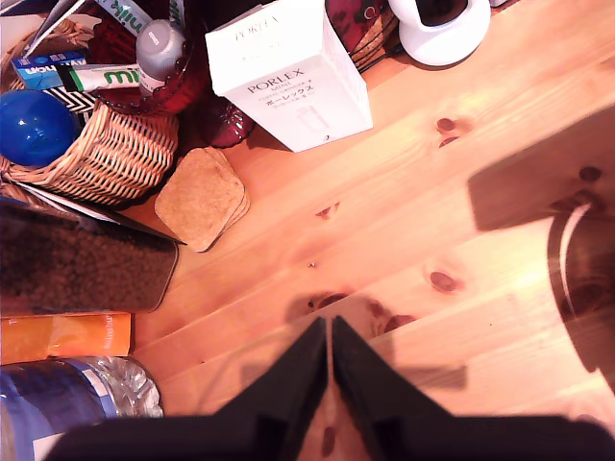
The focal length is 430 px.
Q: The point at (314, 333) or the point at (382, 405): which one is nearer the camera?
A) the point at (314, 333)
B) the point at (382, 405)
A: B
Q: which one closer to camera, the point at (564, 293) or the point at (297, 417)?
A) the point at (297, 417)
B) the point at (564, 293)
A: A
Q: Tell me the distance from the viewpoint to the point at (593, 305).
A) 56 cm
B) 84 cm
C) 24 cm
D) 37 cm
A: C
Q: How far away does the point at (551, 277) sit from the point where this was shot?
A) 25 cm
B) 12 cm
A: A
Q: Quick one: depth of the point at (335, 106)?
A) 52 cm
B) 28 cm
A: B
